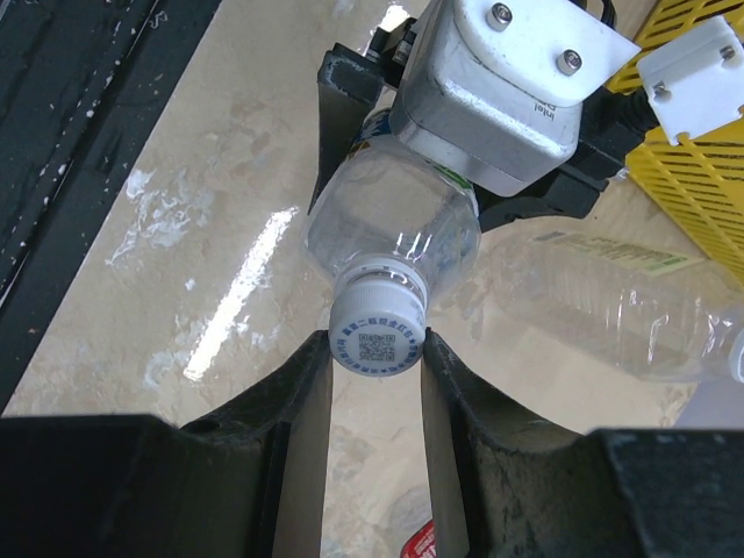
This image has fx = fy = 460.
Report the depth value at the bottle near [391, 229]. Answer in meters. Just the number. 0.163
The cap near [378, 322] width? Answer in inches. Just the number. 1.1
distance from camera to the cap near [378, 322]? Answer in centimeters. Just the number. 12.8
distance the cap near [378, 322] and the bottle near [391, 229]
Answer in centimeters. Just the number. 4.6
